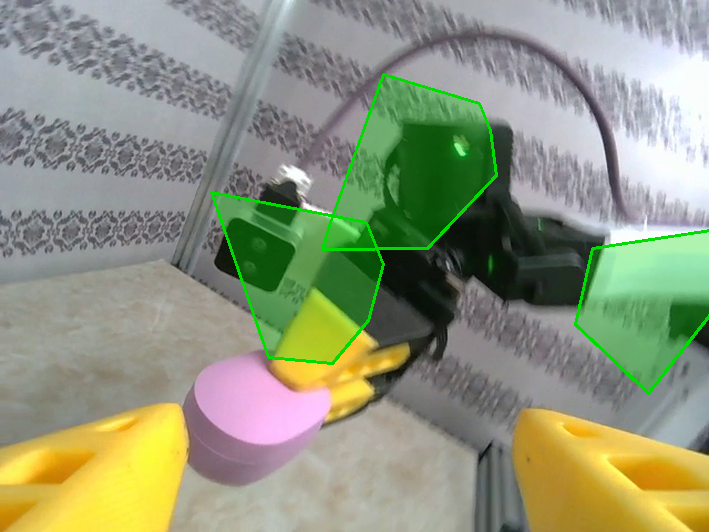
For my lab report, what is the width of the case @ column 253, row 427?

around 1.6 inches

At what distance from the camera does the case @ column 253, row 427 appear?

around 5.3 inches

